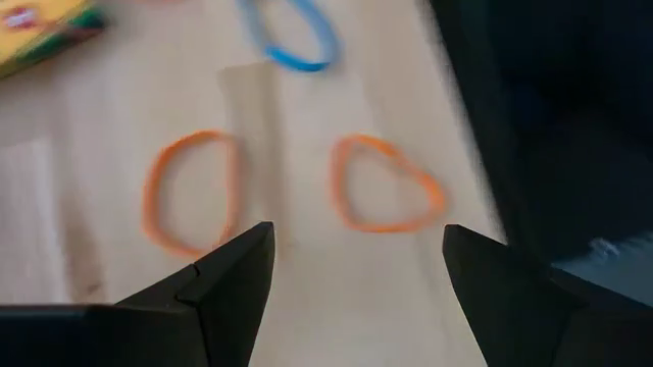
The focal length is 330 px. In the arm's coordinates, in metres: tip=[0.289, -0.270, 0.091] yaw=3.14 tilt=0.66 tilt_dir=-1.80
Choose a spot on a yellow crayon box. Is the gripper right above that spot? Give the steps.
Yellow crayon box: pixel (46, 25)
Going straight down, the gripper lands at: (324, 260)
Gap right in the image ≈ -0.149 m
Gap up in the image ≈ 0.116 m
Image right, in the arm's axes = (cos(yaw), sin(yaw)) = (cos(3.14), sin(3.14)) = (-1.000, 0.002)
Image up, in the arm's axes = (-sin(yaw), cos(yaw)) = (-0.002, -1.000)
Move = gap right × image right + gap up × image up = -0.149 × (-1.000, 0.002) + 0.116 × (-0.002, -1.000) = (0.149, -0.116) m
Target = tip + move = (0.289, -0.270) + (0.149, -0.116) = (0.438, -0.386) m
Distance to move = √(0.149² + (-0.116)²) = 0.189 m
Lined up (within 0.02 m)? 0.189 ≥ 0.02, so no
